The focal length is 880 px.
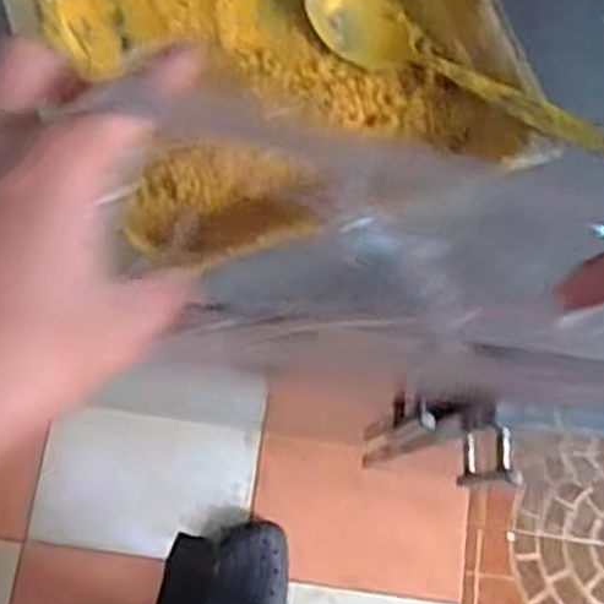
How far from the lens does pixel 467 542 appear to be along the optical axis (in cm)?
125.2

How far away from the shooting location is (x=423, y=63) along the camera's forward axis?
1.503ft

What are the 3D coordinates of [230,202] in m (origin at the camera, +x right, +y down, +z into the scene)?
(-0.035, -0.049, 0.432)

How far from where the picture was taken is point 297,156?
430mm

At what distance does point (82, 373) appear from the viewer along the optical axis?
0.743 feet

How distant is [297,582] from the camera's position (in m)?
1.258

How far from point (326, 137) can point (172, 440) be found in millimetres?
803

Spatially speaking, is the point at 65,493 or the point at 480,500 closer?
the point at 65,493

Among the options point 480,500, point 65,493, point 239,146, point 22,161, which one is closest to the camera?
point 22,161

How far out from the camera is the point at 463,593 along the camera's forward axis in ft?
4.069

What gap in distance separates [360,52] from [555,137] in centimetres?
11.2

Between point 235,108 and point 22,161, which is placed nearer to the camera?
point 22,161

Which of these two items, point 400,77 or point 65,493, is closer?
point 400,77

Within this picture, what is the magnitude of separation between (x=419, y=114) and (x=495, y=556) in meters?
0.931

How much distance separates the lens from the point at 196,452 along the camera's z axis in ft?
3.944

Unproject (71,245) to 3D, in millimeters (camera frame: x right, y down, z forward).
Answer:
(-58, -15, 222)

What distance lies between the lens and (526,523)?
1265mm

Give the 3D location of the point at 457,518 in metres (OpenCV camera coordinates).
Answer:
(0.209, 0.287, 1.241)

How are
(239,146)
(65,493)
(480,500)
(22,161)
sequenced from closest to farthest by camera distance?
(22,161) → (239,146) → (65,493) → (480,500)

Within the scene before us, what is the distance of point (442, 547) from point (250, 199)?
927 mm

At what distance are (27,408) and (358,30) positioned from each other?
0.315 m

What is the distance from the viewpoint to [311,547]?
1.276 meters

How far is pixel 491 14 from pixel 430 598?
977 millimetres
